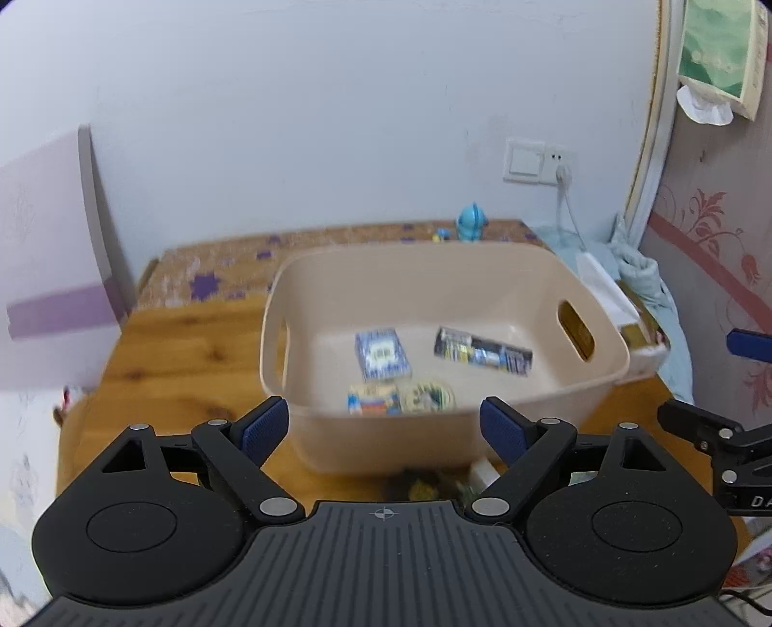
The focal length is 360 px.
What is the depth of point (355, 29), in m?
0.436
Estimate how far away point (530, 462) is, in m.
0.076
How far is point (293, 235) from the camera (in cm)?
63.0
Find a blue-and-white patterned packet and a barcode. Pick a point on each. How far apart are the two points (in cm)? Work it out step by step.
Blue-and-white patterned packet: at (382, 356), depth ~ 37.5 cm
Barcode: at (484, 351), depth ~ 38.2 cm
Offset in the image plane ~ 11.0 cm
Depth offset = 38.2 - 37.5 = 0.7 cm
Distance = sqrt(offset in the image plane**2 + depth offset**2) = sqrt(11.0**2 + 0.7**2) = 11.0 cm
